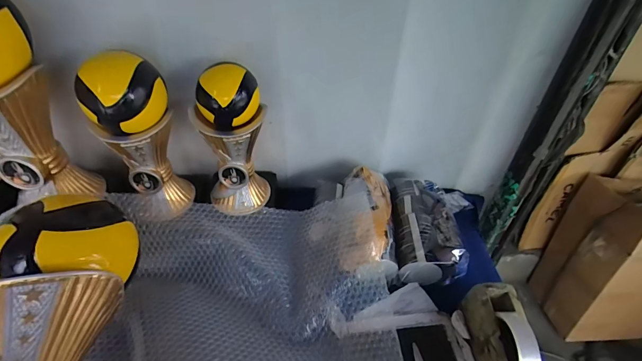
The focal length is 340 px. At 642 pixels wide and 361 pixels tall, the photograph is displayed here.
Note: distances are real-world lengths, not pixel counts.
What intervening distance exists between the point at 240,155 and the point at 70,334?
1.114 feet

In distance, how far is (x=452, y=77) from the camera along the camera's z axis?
0.732m

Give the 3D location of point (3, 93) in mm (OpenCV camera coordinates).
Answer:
(-425, -117, 458)

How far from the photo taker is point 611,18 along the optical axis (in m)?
0.444

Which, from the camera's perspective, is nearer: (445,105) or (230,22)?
(230,22)

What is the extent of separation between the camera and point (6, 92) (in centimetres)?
46.1

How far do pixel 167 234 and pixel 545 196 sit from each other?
122.7 centimetres

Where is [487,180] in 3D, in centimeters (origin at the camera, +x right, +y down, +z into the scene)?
(38.0, 0.1, 78.3)

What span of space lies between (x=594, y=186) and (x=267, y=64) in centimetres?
110.4

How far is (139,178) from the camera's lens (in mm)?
613

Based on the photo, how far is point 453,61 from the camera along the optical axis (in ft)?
2.370

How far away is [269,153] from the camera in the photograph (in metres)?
0.737

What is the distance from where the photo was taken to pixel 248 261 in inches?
23.55

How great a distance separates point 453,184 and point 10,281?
0.816 metres

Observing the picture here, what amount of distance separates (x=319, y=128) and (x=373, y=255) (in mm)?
290

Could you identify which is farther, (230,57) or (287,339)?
(230,57)

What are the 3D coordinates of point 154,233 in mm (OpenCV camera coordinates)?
(-296, 94, 611)

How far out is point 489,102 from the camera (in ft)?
2.284

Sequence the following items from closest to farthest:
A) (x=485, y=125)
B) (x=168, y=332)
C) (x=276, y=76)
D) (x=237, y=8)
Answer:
1. (x=168, y=332)
2. (x=237, y=8)
3. (x=276, y=76)
4. (x=485, y=125)

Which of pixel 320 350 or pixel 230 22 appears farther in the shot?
pixel 230 22

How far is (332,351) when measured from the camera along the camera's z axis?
0.519 metres

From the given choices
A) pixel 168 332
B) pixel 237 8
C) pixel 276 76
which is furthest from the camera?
pixel 276 76

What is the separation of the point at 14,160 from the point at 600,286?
149.4 centimetres
